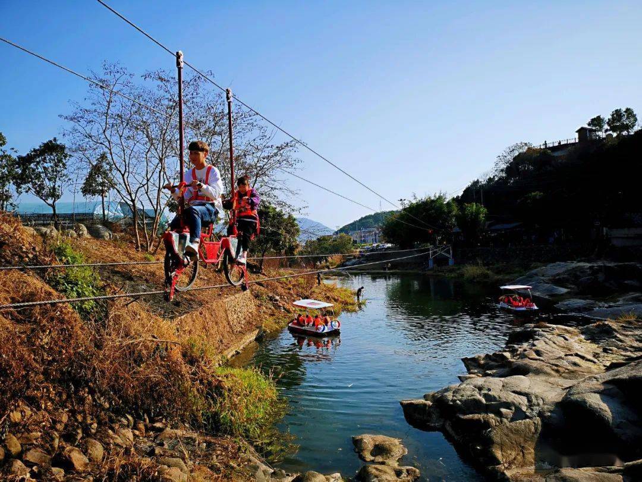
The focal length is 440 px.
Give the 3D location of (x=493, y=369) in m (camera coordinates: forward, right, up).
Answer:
(17.41, 6.74, -5.01)

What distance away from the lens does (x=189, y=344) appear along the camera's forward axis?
42.0 feet

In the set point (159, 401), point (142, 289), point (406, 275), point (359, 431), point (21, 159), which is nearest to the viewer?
point (159, 401)

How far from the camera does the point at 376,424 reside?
44.1 feet

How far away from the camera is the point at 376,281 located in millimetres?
57469

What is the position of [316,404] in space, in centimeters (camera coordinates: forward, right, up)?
(1491, -15, -547)

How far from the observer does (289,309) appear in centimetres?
2956

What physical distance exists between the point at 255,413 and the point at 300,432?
1.42m

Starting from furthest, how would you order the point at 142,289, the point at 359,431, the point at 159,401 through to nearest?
the point at 142,289, the point at 359,431, the point at 159,401

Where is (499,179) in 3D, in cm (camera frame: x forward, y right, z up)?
(7338, 2947, 1015)

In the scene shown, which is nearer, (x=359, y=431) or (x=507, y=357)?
(x=359, y=431)

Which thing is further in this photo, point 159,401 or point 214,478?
point 159,401

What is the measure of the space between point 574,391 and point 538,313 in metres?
19.8

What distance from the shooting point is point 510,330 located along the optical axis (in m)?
25.8

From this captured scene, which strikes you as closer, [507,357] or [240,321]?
[507,357]

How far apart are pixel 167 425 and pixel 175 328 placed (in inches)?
188

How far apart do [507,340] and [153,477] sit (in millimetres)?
20367

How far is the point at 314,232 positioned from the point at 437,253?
1306 inches

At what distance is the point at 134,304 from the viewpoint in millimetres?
12617

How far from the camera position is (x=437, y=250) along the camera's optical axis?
59500 mm

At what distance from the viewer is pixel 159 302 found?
54.6ft

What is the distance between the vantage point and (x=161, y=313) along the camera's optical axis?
15.7 metres

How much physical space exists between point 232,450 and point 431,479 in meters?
4.63
